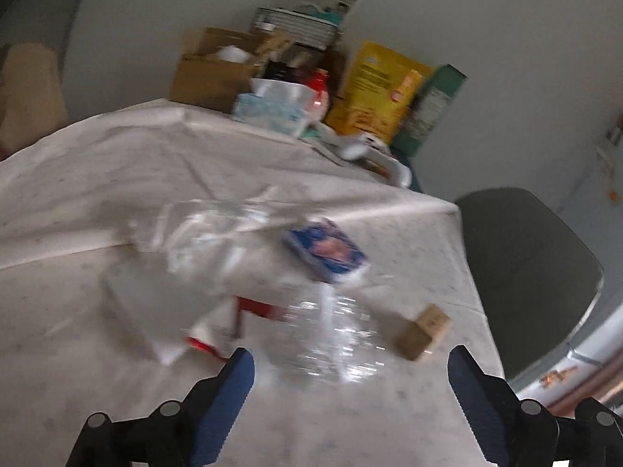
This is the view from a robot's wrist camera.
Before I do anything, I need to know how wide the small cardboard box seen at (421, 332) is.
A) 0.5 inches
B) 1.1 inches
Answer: B) 1.1 inches
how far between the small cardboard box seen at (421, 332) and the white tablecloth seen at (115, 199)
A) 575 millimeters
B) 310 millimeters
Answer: B) 310 millimeters
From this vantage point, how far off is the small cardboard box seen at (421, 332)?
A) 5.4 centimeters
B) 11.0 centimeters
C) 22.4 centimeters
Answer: C) 22.4 centimeters
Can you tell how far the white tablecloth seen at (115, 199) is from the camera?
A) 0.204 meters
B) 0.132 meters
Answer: A) 0.204 meters
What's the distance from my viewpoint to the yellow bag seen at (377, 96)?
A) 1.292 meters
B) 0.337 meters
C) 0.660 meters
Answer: C) 0.660 meters
